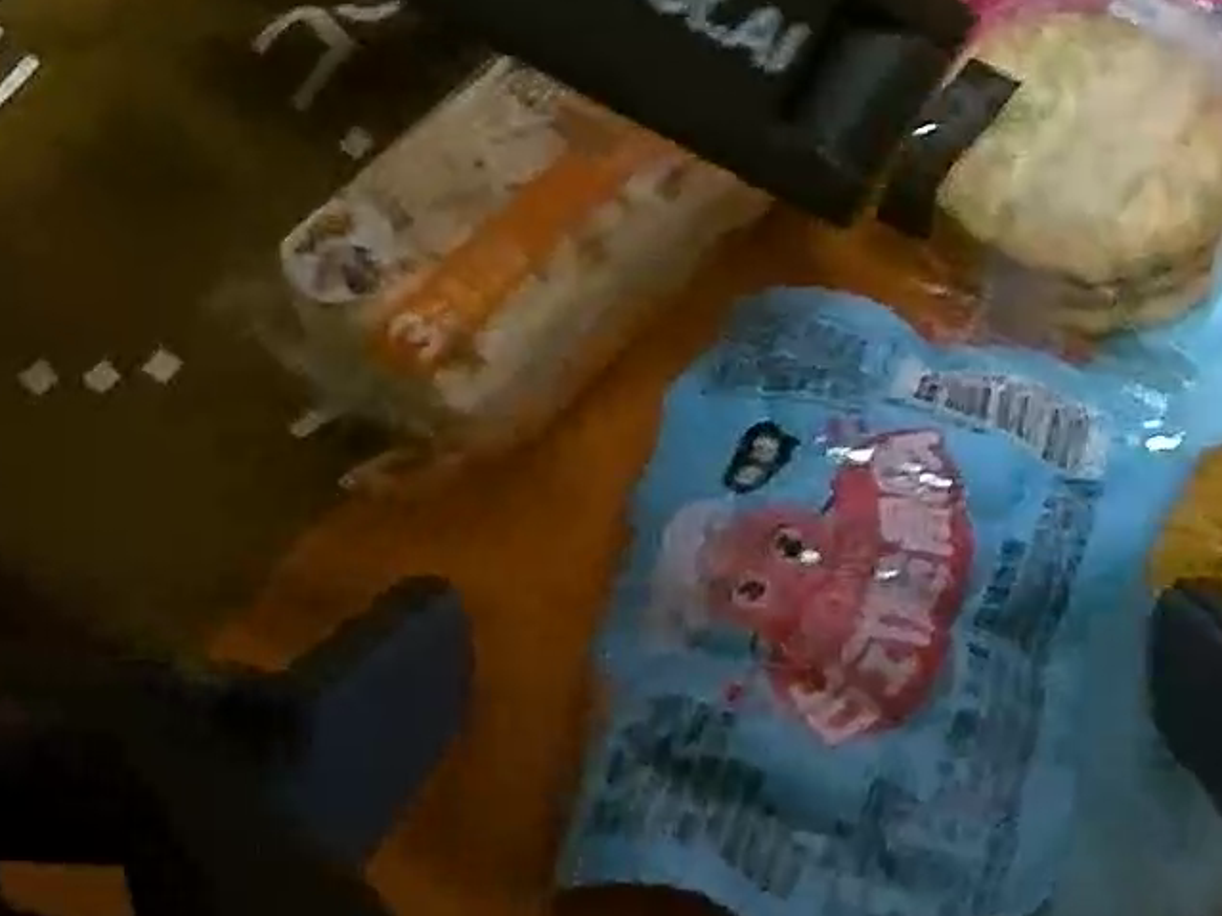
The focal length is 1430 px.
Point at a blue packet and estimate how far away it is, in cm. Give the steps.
Position in the image: (876, 524)
Edge pixels: (620, 577), (1080, 699)
Size in pixels = √((1080 − 620)² + (699 − 577)²) = 476 px
Physical size ≈ 5.7 cm
Depth = focal length × physical size / size in pixels = 1430 × 5.7 / 476 = 17.1 cm
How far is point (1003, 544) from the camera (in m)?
0.172
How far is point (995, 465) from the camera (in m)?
0.178
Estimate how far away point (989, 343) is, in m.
0.191
